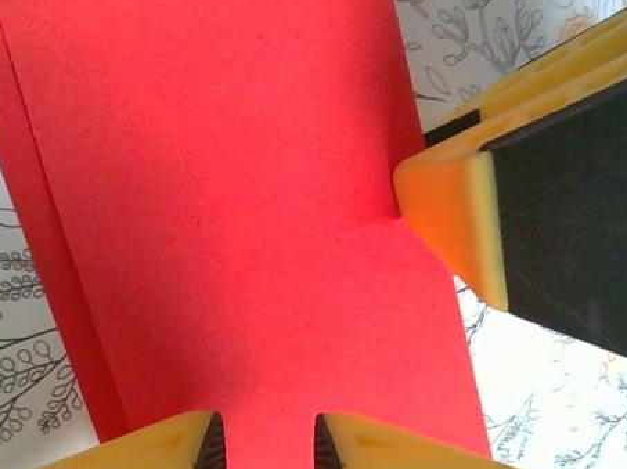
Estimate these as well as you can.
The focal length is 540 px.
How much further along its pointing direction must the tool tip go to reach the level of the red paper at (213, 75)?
About 1.8 in
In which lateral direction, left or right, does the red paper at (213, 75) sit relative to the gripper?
Left
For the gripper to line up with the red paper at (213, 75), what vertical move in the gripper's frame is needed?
Up: 2.1 in
